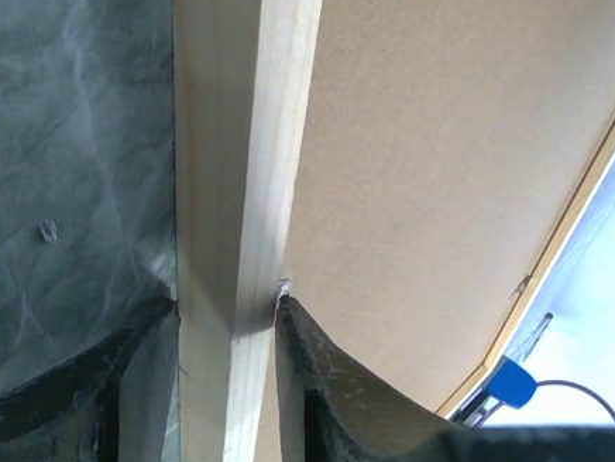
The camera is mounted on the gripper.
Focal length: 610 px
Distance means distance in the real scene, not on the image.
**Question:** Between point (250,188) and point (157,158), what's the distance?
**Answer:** around 2.1 cm

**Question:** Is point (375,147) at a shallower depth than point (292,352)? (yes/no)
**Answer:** no

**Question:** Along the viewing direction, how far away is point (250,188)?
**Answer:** around 11.2 cm

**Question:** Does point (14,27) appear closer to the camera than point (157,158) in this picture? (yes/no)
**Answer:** yes

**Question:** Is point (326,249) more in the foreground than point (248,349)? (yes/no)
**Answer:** no

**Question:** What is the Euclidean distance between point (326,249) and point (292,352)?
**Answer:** around 7.3 cm

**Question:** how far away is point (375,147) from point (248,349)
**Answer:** around 6.2 cm

